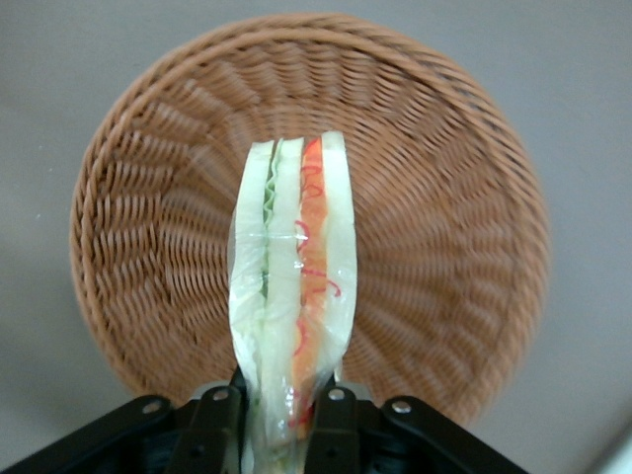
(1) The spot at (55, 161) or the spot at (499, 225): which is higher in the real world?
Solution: the spot at (499, 225)
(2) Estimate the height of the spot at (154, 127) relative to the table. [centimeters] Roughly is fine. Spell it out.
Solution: four centimetres
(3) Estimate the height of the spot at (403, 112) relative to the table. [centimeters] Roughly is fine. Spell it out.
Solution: three centimetres
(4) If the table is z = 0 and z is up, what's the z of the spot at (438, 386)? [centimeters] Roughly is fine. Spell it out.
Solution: four centimetres
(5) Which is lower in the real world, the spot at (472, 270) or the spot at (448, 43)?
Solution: the spot at (448, 43)
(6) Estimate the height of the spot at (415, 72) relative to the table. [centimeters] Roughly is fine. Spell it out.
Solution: six centimetres
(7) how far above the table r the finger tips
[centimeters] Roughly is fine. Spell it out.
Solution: thirteen centimetres
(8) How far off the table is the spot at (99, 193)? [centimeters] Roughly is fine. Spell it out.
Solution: five centimetres
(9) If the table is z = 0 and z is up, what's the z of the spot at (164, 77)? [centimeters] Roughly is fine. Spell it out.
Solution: six centimetres
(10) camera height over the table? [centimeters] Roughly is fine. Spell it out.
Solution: twenty-eight centimetres
